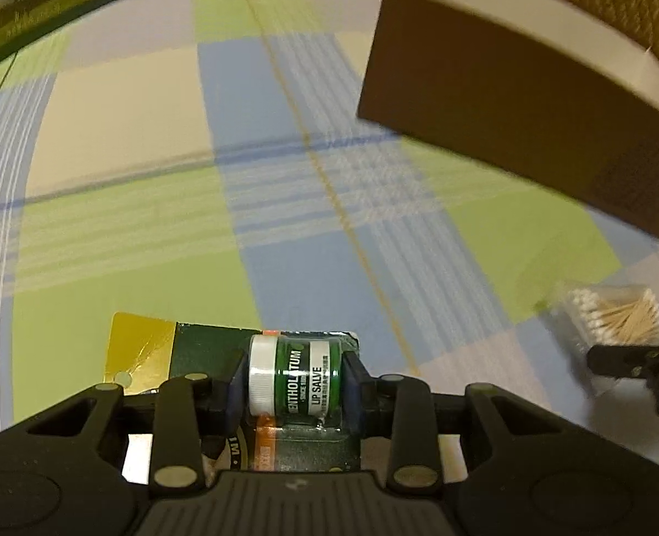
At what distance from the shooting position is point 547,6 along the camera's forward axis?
36.7cm

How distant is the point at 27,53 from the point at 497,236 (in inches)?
20.00

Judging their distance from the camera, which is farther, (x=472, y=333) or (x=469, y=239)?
(x=469, y=239)

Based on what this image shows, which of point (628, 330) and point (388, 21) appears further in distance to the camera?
point (388, 21)

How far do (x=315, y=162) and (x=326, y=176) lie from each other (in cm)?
1.5

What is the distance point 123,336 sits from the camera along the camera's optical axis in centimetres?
15.7

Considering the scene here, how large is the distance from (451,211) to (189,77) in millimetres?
248

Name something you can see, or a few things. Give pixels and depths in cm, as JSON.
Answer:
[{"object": "checked tablecloth", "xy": [128, 169], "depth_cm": 25.8}]

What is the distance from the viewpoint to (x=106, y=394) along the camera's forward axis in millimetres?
85

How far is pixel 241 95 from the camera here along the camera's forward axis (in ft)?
1.036

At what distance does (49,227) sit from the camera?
22.4 cm

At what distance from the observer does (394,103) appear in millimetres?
294

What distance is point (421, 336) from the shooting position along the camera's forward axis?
227 millimetres

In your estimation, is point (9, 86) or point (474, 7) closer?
point (9, 86)

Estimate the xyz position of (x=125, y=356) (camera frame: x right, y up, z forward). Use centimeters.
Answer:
(-8.4, -3.7, 15.3)

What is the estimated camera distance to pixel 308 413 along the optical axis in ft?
0.442

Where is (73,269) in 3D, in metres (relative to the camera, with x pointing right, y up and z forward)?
(-0.153, -0.001, 0.213)

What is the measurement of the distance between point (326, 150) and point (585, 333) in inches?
8.57
